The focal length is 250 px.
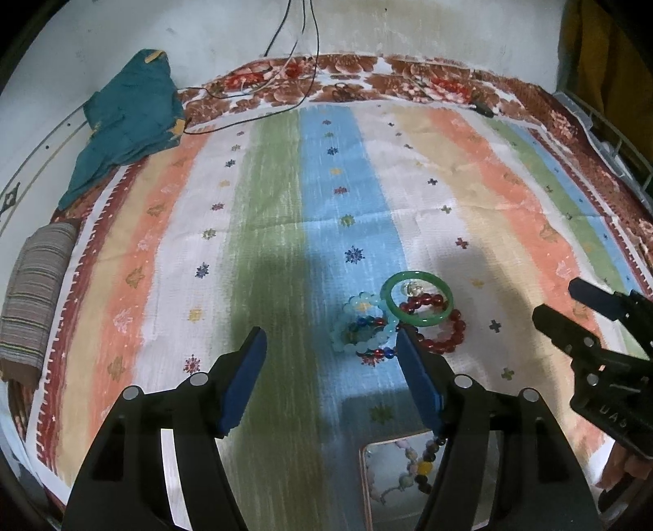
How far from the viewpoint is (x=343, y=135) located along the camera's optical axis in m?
0.44

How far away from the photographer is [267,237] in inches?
12.22

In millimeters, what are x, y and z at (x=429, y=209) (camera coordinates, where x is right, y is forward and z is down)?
(137, 323, -83)

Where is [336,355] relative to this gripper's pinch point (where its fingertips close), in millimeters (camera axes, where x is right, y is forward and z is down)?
(6, 98, 47)

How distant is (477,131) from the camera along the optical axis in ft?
1.54

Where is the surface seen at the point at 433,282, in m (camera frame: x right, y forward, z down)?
(0.115, 0.264, 0.014)

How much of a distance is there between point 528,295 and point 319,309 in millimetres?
265

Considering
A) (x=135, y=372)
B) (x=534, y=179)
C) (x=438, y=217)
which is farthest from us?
(x=534, y=179)

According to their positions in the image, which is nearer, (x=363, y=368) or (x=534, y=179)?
(x=363, y=368)

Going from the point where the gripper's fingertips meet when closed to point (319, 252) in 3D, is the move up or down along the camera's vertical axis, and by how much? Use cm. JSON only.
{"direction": "up", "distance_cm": 5.4}

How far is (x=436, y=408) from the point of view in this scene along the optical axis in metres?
0.07

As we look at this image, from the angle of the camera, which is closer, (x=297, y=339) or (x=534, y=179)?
(x=297, y=339)

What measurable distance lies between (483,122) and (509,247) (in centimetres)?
46.3

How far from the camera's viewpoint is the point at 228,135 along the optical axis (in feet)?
1.55

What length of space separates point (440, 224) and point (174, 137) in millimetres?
659

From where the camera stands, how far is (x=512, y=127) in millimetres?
515

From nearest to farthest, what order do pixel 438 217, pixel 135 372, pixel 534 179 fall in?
pixel 135 372
pixel 438 217
pixel 534 179

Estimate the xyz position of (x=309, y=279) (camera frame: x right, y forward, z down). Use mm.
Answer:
(-24, 277, 11)

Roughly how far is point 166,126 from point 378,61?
689mm

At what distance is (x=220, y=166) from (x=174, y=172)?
117 millimetres

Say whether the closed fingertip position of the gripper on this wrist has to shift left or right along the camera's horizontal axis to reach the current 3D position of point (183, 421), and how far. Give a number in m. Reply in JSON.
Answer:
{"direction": "left", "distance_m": 0.043}

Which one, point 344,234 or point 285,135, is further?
point 285,135

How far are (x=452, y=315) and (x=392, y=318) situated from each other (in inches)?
2.65

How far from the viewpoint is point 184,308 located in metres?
0.26

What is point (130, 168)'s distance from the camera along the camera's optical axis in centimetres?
46.1

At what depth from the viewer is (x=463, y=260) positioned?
0.28 m

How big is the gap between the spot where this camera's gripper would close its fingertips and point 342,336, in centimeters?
11.5
